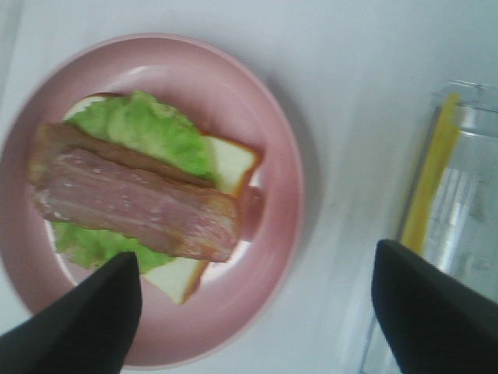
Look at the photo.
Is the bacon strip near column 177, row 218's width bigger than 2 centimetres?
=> yes
